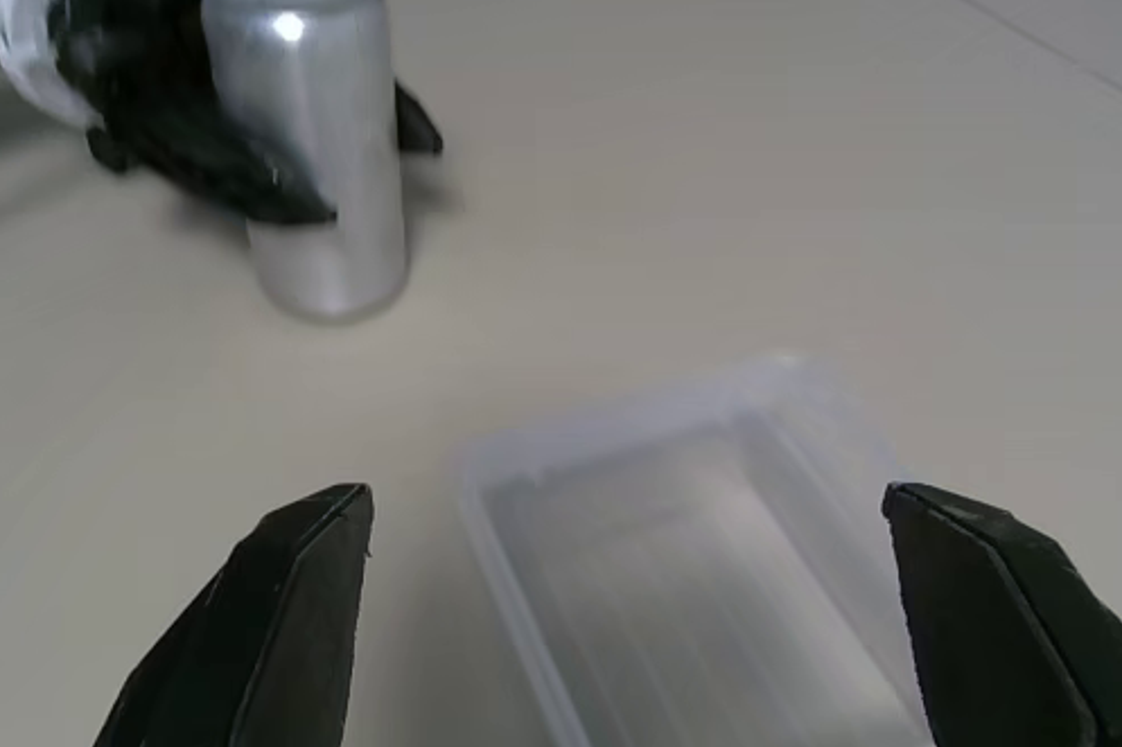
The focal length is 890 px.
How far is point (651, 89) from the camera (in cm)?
43.2
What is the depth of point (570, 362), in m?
0.296
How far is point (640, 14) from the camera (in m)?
0.491
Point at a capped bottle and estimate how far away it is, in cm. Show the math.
Location: (312, 116)
Opposite edges: (244, 125), (395, 110)
Size in pixels = sqrt((395 - 244)**2 + (125 - 110)**2) = 152 px
Actual size ~ 4.7 cm
Distance = focal length * actual size / size in pixels = 890 * 4.7 / 152 = 27.5 cm
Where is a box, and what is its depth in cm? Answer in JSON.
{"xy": [698, 601], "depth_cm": 23.8}
